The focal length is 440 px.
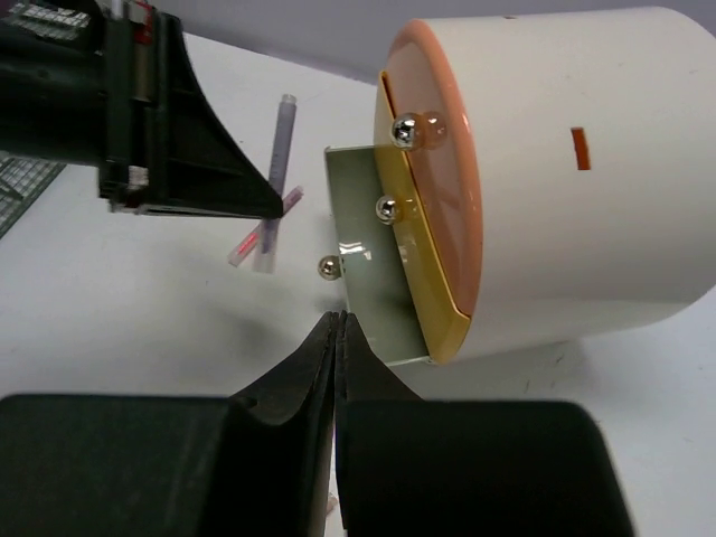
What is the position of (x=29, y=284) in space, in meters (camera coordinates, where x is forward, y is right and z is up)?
(0.451, -0.342, -0.010)

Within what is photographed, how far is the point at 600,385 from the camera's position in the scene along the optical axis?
399mm

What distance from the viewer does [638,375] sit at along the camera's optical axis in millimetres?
403

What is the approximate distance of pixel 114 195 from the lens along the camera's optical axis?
22.0 centimetres

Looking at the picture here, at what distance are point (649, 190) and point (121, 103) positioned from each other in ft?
0.866

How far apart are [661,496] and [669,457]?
34mm

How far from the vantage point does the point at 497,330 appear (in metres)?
0.260

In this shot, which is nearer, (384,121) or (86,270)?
(384,121)

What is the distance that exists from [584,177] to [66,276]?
485 millimetres

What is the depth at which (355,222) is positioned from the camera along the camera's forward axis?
0.384 m

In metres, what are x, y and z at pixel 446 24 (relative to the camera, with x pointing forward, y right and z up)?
(0.254, 0.052, 0.147)

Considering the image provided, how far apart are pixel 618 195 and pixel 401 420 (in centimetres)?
23.3

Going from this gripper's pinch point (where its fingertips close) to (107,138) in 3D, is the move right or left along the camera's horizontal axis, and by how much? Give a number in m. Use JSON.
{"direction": "left", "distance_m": 0.110}

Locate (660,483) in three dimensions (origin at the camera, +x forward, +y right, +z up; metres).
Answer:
(0.357, 0.249, -0.172)

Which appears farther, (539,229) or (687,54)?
(687,54)

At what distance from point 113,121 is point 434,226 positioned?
178 millimetres

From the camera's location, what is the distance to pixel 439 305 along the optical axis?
0.274 metres

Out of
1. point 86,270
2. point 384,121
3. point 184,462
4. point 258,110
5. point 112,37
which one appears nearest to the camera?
point 184,462

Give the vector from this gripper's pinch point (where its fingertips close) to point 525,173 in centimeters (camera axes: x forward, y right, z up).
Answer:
(6.4, 8.8, 6.6)

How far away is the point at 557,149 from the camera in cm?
21.6

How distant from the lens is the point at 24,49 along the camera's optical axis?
0.627 feet

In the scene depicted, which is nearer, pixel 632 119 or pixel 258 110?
pixel 632 119

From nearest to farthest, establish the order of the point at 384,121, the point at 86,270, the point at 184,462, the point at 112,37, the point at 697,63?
the point at 184,462
the point at 112,37
the point at 697,63
the point at 384,121
the point at 86,270

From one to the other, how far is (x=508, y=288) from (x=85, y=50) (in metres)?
0.242

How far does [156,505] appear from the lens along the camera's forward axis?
29 millimetres

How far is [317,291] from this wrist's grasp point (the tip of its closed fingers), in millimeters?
300

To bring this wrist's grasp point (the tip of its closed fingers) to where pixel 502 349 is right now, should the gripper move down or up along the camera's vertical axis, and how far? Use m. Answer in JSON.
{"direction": "down", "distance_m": 0.035}
